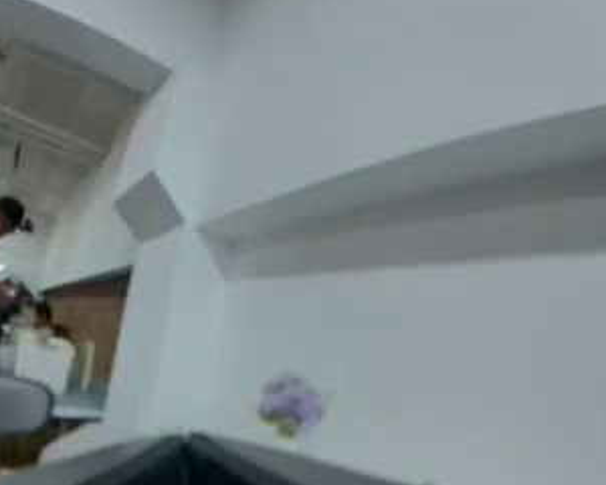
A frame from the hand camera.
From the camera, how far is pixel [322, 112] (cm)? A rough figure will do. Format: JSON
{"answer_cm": 72}
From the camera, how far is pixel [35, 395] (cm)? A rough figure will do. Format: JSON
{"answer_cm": 9}
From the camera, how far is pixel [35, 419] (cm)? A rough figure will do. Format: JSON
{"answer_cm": 9}
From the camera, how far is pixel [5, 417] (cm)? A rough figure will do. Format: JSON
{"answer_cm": 7}
